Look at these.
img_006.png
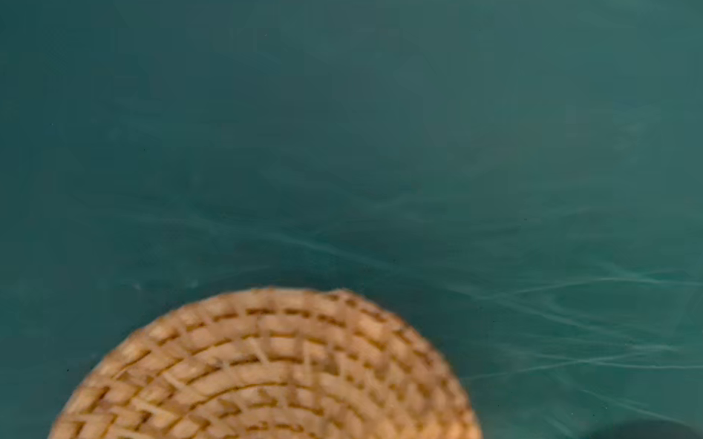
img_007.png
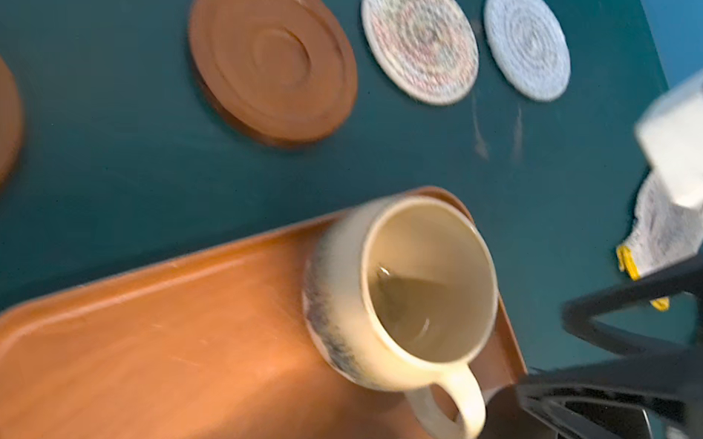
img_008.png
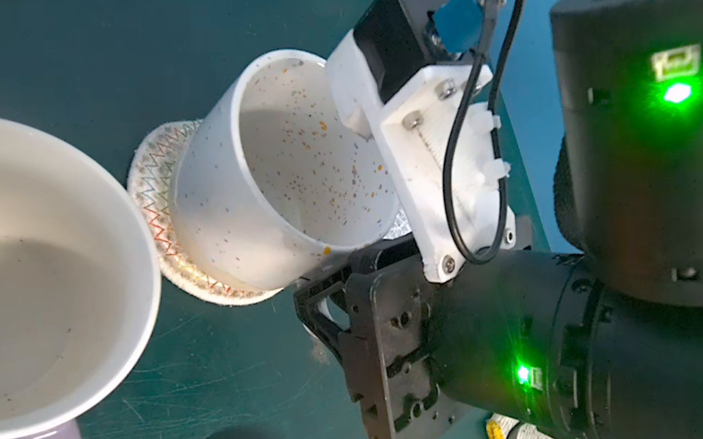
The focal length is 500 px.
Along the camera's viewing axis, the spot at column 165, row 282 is 27cm out.
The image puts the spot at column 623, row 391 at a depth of 12cm.
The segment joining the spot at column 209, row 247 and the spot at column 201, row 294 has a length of 4cm.
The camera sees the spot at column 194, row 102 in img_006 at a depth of 13cm.
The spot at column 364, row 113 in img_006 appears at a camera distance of 13cm.
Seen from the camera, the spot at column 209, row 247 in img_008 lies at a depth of 26cm.
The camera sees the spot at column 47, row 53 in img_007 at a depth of 29cm.
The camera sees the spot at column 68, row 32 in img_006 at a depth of 13cm.
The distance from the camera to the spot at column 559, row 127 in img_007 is 46cm.
